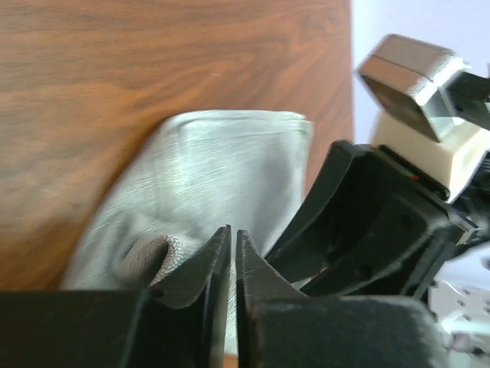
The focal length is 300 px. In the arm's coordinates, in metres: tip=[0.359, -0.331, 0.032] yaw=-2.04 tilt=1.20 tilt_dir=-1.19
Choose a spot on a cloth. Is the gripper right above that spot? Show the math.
Cloth: at (215, 169)
Spot straight below the gripper: (198, 230)
Offset right in the image ≈ 0.017 m
Offset up in the image ≈ 0.032 m
Image right, in the arm's axes = (cos(yaw), sin(yaw)) = (cos(-2.04), sin(-2.04)) = (-0.452, -0.892)
Image up, in the arm's axes = (-sin(yaw), cos(yaw)) = (0.892, -0.452)
Move = offset right × image right + offset up × image up = 0.017 × (-0.452, -0.892) + 0.032 × (0.892, -0.452) = (0.021, -0.030) m
Target = tip + move = (0.359, -0.331) + (0.021, -0.030) = (0.380, -0.361) m
Length of the move = √(0.021² + (-0.030)²) = 0.037 m
Lined up (within 0.02 m)? 0.037 ≥ 0.02, so no
